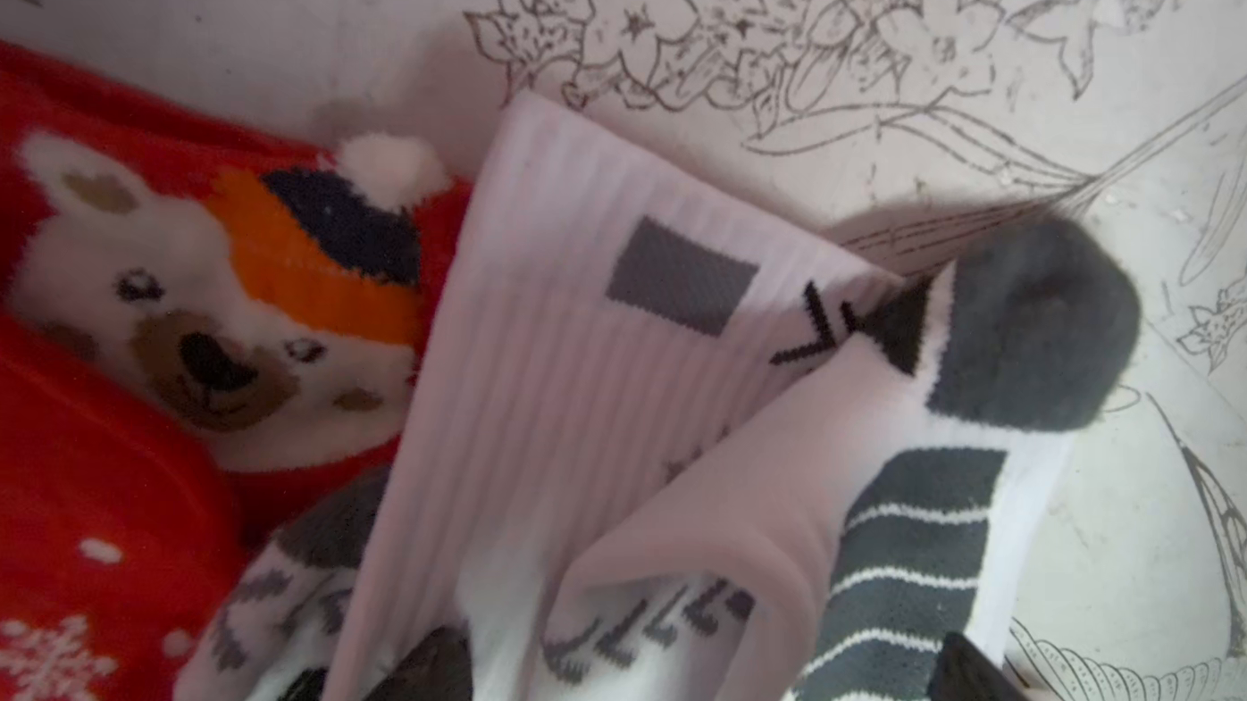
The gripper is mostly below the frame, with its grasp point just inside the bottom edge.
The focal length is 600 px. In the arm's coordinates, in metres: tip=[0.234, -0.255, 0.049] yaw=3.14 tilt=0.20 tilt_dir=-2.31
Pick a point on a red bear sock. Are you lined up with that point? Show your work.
Red bear sock: pixel (40, 471)
Going straight down, the gripper lands at: (698, 645)
Offset right in the picture ≈ -0.094 m
Offset up in the picture ≈ 0.033 m
Picture right, in the arm's axes = (cos(yaw), sin(yaw)) = (cos(3.14), sin(3.14)) = (-1.000, 0.002)
Picture up, in the arm's axes = (-sin(yaw), cos(yaw)) = (-0.002, -1.000)
Move = offset right × picture right + offset up × picture up = -0.094 × (-1.000, 0.002) + 0.033 × (-0.002, -1.000) = (0.094, -0.033) m
Target = tip + move = (0.234, -0.255) + (0.094, -0.033) = (0.328, -0.288) m
Length of the move = √(0.094² + (-0.033)²) = 0.100 m
Lined up (within 0.02 m)? 0.100 ≥ 0.02, so no
